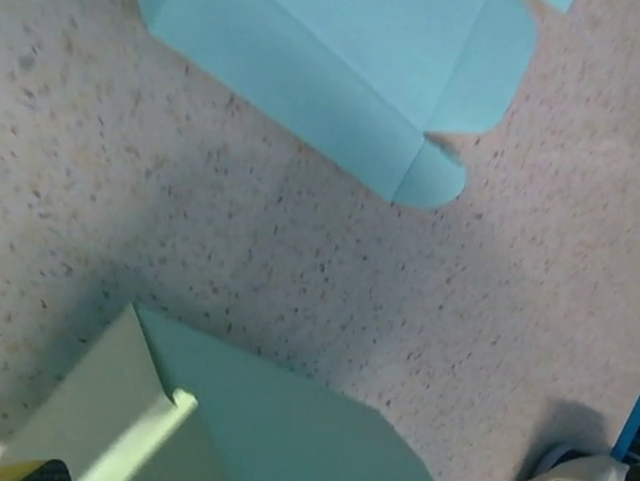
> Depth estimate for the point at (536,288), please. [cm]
Approx. 41.6cm.
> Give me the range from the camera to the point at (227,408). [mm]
Approx. 172mm.
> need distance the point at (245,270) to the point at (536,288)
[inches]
Approx. 9.8in.
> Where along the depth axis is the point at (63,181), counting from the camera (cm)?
Approx. 20.9cm.
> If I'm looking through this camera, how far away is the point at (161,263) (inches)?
Approx. 9.4in.
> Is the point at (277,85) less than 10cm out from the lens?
No.
